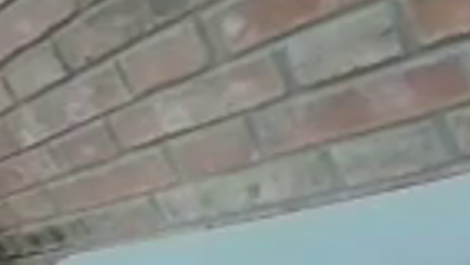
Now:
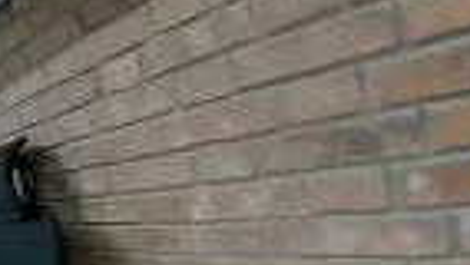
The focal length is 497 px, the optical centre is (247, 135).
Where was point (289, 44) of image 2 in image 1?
out of view
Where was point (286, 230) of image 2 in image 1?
[117, 123]
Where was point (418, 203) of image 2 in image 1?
[240, 48]
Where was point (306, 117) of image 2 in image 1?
out of view
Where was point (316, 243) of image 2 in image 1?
[151, 127]
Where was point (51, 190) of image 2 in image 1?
out of view
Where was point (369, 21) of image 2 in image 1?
out of view
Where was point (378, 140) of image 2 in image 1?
out of view
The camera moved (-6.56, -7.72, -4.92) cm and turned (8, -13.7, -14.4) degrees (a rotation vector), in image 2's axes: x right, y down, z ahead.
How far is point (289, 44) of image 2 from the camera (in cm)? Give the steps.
Match in image 1: out of view, so can't triangulate
Depth by eye ≈ 57.3 cm
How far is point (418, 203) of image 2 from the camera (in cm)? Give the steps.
Match in image 1: (240, 48)
Lens distortion: too large to triangulate
Depth by eye ≈ 52.0 cm
